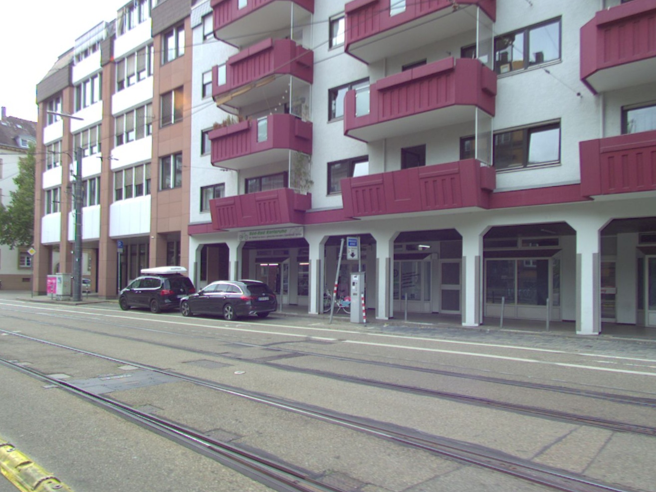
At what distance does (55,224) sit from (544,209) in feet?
110

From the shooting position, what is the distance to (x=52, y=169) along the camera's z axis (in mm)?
37104

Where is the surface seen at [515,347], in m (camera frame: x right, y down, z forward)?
(4.15, 2.18, 11.08)

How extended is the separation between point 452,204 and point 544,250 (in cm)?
528

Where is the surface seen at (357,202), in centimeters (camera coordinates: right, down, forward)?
(97, -137, 1648)

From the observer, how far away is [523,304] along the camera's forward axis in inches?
701

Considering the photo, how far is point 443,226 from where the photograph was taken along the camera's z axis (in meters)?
15.9

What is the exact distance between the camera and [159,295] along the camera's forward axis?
71.2ft

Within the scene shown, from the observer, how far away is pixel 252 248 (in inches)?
1006

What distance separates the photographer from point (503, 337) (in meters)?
12.9

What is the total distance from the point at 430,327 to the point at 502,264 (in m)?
4.61

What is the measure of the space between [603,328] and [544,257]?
181 inches

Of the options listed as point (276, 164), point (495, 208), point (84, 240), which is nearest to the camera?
point (495, 208)

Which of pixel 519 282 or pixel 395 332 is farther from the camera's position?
pixel 519 282

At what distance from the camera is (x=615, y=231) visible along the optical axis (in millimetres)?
16806

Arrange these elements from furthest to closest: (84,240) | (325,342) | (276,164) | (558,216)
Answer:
(84,240)
(276,164)
(558,216)
(325,342)

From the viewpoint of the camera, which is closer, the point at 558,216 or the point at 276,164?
the point at 558,216

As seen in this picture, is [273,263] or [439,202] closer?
[439,202]

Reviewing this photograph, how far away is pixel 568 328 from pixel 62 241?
32.6m

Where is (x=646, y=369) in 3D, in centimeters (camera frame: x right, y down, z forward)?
(521, 197, 826)

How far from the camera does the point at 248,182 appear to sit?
2269 centimetres

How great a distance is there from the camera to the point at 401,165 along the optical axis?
17.2 m

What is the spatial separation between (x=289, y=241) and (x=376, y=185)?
6.45 meters
